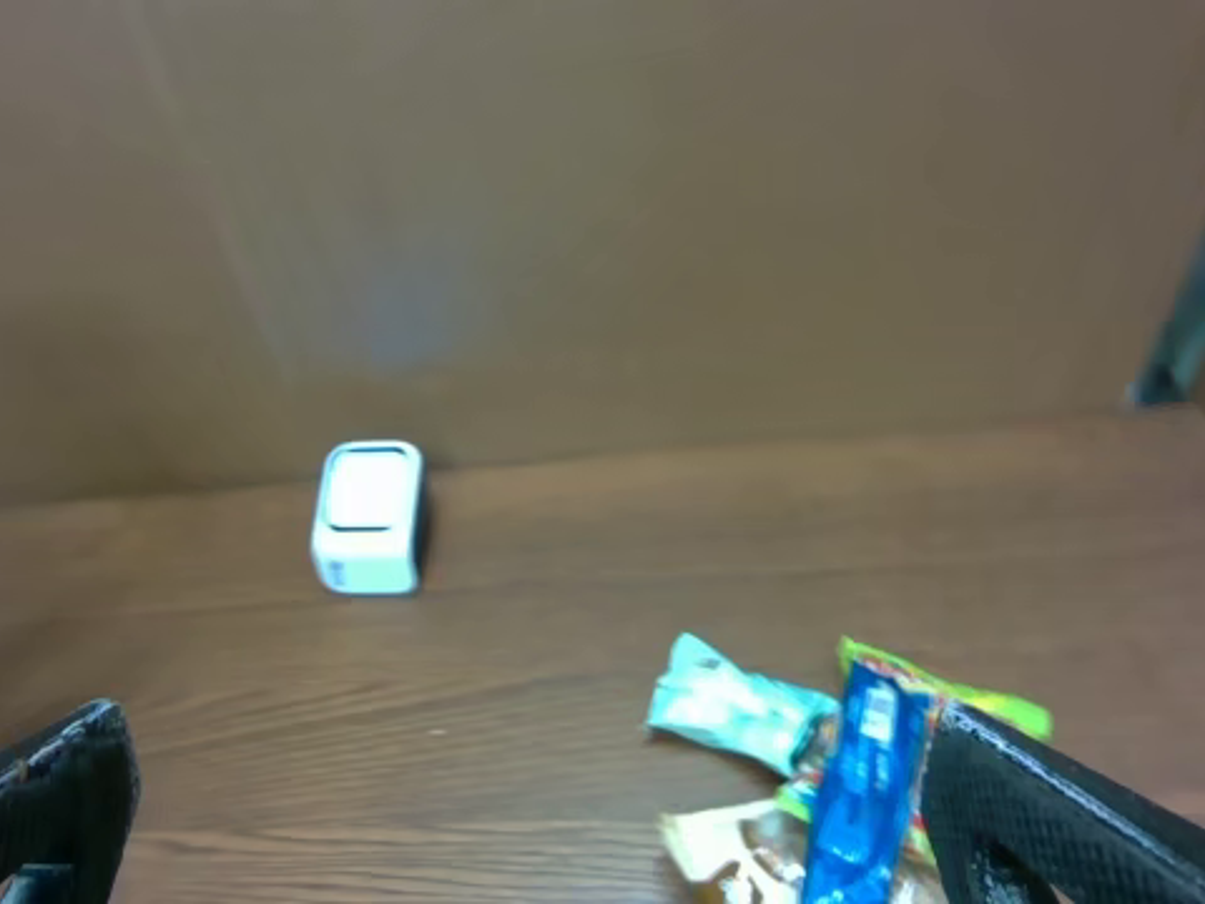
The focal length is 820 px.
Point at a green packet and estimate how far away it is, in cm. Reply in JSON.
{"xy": [724, 706], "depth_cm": 57.9}
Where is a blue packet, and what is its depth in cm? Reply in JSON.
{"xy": [864, 804], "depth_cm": 47.8}
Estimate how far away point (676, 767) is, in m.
0.589
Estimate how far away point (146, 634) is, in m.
0.761
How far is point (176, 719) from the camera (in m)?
0.685
